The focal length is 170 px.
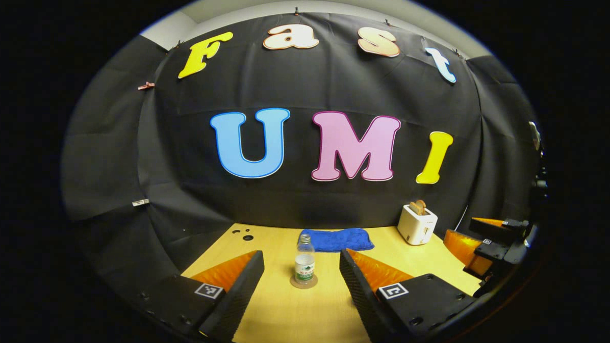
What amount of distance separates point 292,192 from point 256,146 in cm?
27.3

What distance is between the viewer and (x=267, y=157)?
65.3 centimetres

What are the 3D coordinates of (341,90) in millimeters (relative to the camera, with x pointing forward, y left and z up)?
(570, -149, 369)

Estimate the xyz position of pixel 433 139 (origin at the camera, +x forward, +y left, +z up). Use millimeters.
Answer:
(599, -624, 186)

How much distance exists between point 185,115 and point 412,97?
3.564ft

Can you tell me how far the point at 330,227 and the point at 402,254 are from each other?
1.263 ft

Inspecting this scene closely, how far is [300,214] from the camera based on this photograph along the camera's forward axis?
0.735 metres

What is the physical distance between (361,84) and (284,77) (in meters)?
0.316

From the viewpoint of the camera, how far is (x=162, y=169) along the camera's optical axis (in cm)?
61.7

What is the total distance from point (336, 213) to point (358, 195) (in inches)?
5.55

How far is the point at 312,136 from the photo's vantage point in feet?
2.067

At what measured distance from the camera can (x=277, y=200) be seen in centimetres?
71.5

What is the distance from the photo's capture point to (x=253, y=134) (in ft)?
2.062

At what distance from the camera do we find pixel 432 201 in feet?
2.209

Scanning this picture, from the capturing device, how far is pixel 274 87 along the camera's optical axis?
57.1 cm

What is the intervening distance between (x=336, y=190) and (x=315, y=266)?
372 millimetres

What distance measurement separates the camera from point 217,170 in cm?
67.6

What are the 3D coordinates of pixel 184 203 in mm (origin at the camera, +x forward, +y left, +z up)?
(686, 645, -188)
